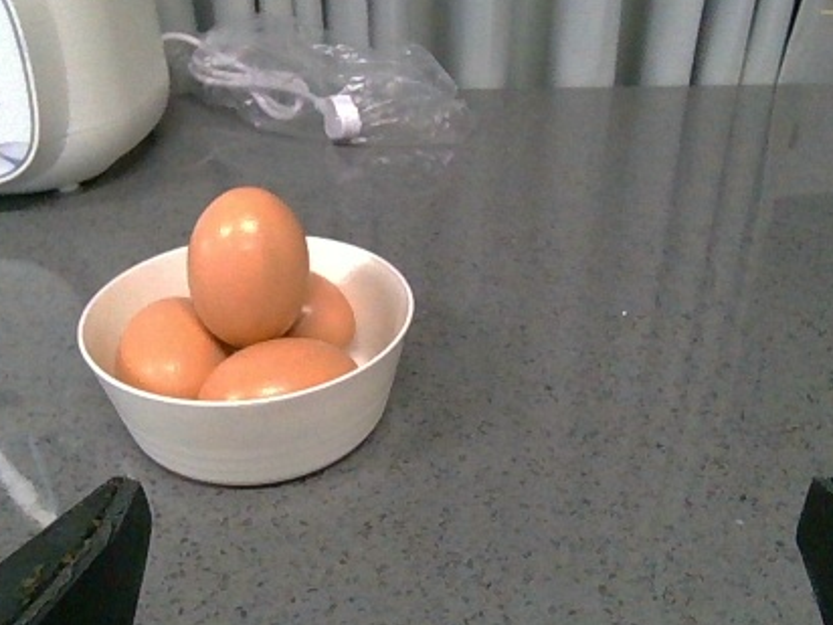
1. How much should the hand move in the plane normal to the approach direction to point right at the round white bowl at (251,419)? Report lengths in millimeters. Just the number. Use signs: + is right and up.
[-51, -81]
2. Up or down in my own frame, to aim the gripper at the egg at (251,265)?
down
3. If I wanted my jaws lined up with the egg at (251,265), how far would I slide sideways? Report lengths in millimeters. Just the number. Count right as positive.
-56
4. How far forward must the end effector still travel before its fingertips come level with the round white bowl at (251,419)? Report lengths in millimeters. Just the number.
123
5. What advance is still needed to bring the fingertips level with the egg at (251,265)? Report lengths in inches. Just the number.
6.6
